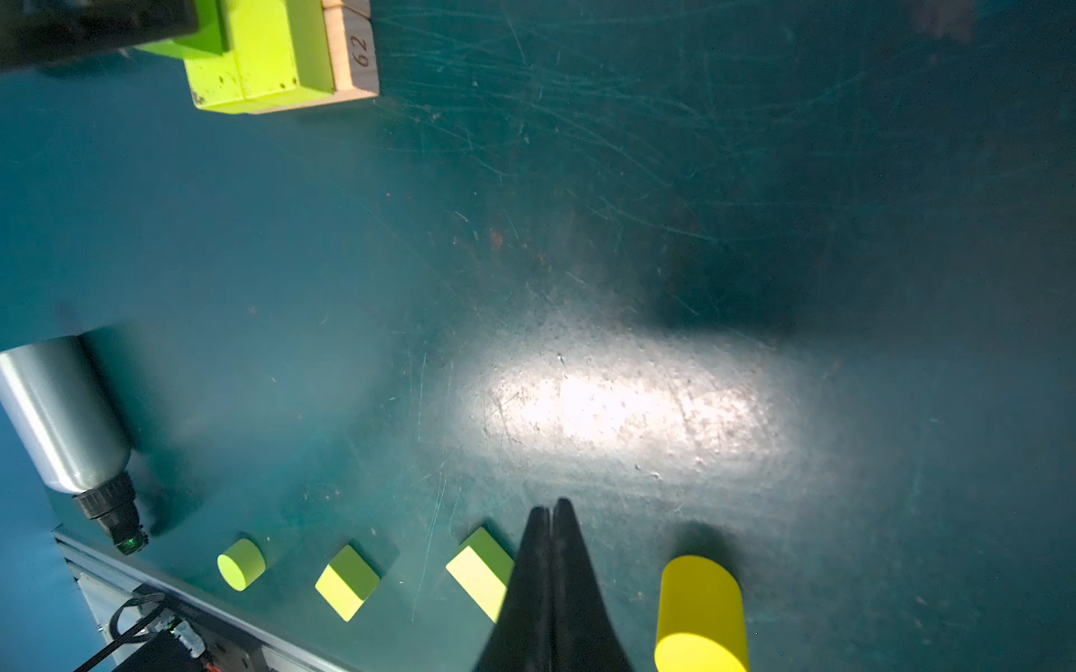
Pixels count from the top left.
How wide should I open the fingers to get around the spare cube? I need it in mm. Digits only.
33

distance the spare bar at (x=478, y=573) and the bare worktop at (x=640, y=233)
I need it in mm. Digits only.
167

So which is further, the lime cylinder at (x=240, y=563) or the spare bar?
lime cylinder

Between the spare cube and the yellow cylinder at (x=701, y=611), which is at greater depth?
spare cube

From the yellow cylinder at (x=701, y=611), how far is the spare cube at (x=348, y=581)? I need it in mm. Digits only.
204

